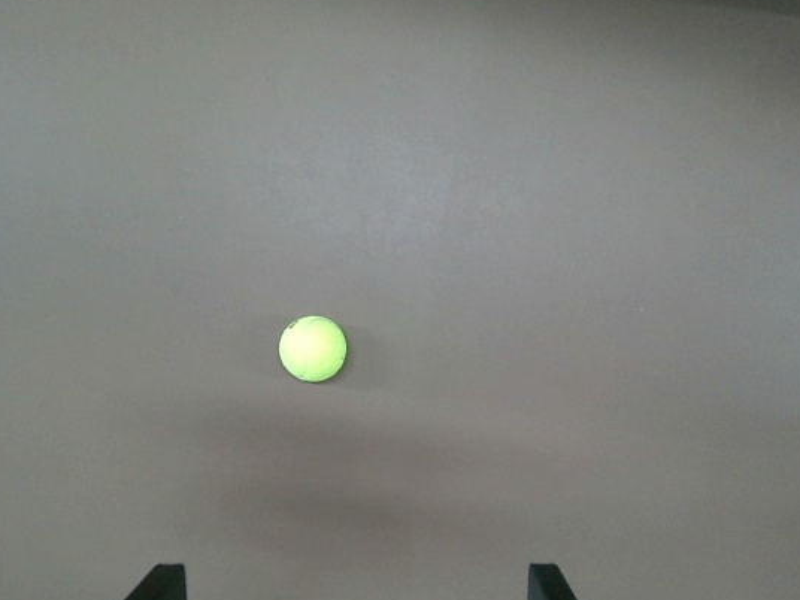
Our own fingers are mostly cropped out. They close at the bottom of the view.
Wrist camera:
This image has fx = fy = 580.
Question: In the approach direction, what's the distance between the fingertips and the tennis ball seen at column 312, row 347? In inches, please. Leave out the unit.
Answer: 16

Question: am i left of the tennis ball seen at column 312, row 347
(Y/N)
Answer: N

